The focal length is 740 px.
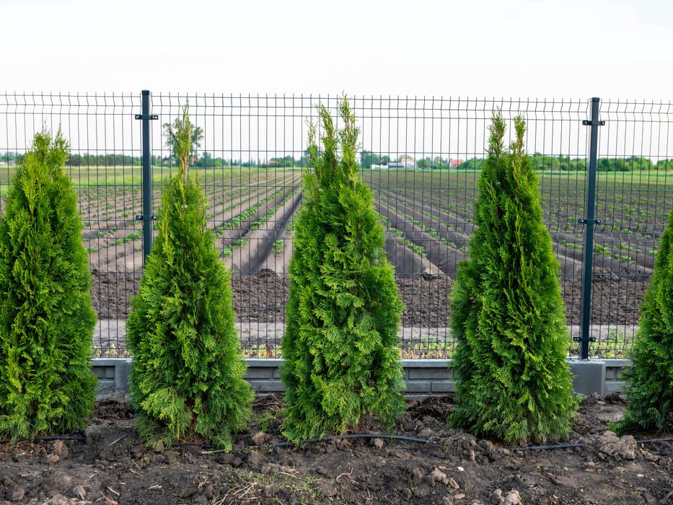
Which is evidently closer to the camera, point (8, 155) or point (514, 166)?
point (514, 166)

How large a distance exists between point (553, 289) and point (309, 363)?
6.84 feet

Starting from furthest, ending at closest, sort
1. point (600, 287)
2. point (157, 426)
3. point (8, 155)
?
point (600, 287) → point (8, 155) → point (157, 426)

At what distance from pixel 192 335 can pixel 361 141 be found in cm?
209

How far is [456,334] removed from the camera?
6.31 metres

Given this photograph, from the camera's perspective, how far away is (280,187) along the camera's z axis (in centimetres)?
1080

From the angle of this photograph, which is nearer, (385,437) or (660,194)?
(385,437)

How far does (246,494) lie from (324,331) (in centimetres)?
149

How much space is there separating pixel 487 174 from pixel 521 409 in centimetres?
196

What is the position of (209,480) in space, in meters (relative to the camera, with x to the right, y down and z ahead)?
(-0.89, 1.59, 5.21)

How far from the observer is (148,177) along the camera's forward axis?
7.36 metres

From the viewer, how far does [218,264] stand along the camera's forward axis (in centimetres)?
597

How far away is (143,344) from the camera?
5.90 metres

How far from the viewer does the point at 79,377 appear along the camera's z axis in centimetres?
628

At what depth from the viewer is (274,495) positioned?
495cm

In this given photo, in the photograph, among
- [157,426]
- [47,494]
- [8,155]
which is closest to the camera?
[47,494]

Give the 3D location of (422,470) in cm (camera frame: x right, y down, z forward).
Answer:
(63, 159, 538)

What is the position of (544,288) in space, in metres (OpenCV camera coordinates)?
(1.69, 0.30, 6.01)

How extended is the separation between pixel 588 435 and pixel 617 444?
424 mm

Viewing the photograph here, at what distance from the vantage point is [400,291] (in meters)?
13.1

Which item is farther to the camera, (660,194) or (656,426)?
(660,194)

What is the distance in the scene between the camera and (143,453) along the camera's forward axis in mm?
5863

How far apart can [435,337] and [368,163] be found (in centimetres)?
282
